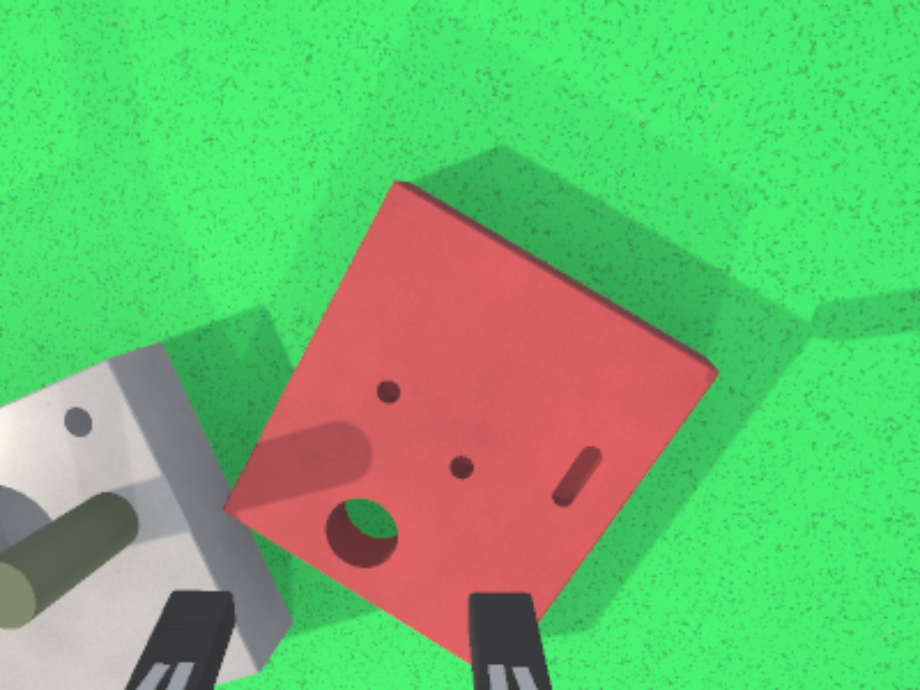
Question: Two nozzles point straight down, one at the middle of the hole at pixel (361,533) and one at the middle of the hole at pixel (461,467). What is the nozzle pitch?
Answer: 3.3 cm

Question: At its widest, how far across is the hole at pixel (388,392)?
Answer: 0.6 cm

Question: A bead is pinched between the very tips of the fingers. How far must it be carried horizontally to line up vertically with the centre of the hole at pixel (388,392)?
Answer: 2.4 cm

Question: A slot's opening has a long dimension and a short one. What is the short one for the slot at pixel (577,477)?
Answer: 0.5 cm

